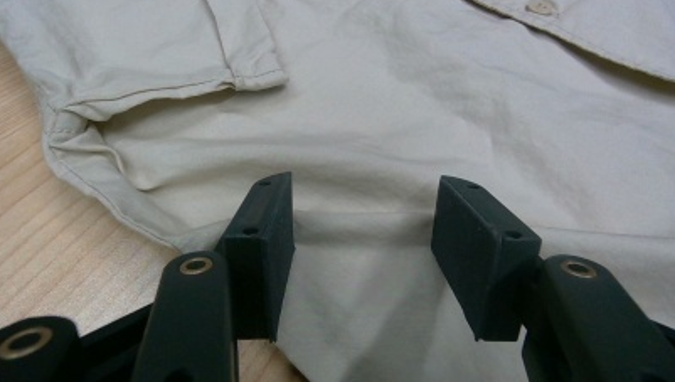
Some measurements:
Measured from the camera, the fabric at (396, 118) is 128 millimetres away.
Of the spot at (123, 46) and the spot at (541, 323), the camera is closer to the spot at (541, 323).
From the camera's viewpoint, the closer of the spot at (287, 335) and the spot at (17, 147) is the spot at (287, 335).
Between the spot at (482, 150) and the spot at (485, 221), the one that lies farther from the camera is the spot at (482, 150).
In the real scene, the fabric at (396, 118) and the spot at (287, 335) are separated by 80 millimetres, point to point.
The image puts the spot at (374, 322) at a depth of 91 millimetres.
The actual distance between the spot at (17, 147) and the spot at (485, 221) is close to 146 millimetres.
